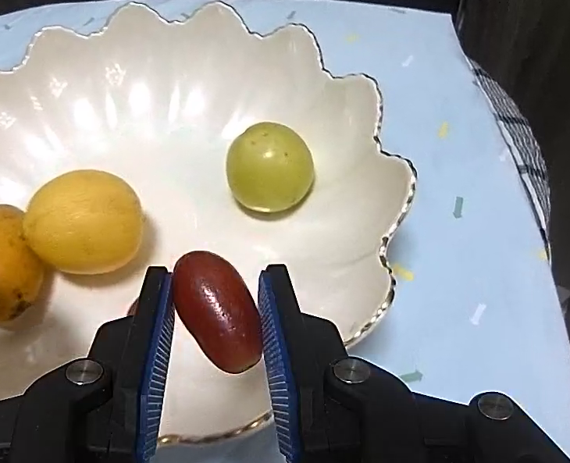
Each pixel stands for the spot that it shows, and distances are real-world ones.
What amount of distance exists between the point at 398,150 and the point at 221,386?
0.19 m

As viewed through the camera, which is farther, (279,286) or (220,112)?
(220,112)

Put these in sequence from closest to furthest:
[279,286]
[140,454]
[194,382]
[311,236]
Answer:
[140,454] → [279,286] → [194,382] → [311,236]

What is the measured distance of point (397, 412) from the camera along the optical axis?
0.07 metres

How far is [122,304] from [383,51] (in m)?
0.27

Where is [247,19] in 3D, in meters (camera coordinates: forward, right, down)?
(0.391, -0.030, -0.185)

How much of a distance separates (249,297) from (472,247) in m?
0.18

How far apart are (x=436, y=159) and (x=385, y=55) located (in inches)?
4.36

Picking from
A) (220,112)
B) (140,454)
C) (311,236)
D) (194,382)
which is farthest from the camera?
(220,112)

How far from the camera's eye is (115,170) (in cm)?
29.1

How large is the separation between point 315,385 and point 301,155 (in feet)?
0.58

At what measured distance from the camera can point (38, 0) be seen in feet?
2.12

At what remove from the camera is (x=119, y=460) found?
2.68 inches

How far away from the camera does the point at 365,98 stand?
0.796 feet

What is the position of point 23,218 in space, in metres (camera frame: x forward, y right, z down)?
(0.217, -0.130, -0.003)

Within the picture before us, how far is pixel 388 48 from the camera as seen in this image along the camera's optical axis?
36.1cm

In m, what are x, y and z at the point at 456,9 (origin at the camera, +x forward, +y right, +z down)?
(0.439, 0.185, -0.219)

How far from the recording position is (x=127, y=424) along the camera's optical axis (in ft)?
0.24

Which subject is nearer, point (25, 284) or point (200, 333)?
point (200, 333)

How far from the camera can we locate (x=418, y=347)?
0.23m

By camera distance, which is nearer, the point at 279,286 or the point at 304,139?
the point at 279,286

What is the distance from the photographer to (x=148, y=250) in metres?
0.26

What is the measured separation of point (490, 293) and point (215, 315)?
0.609 ft
